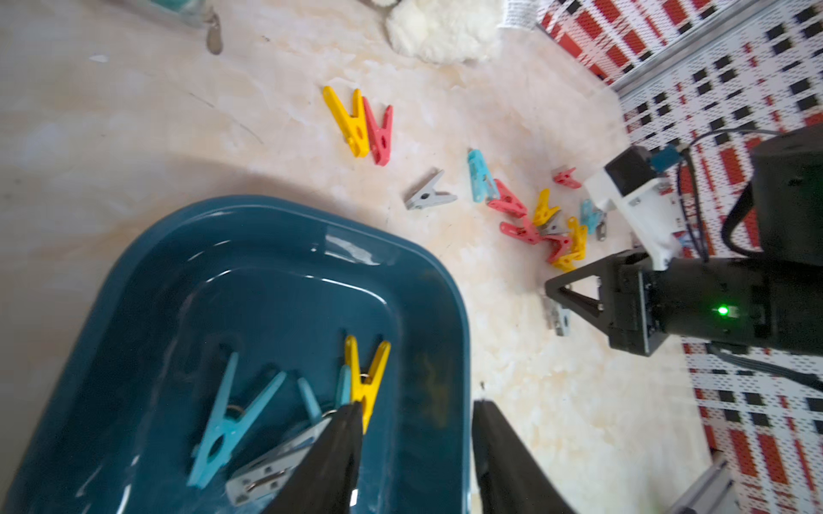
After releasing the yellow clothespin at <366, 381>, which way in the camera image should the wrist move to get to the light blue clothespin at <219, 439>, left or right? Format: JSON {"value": "left"}
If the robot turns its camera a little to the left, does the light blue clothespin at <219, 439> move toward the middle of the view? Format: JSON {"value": "yes"}
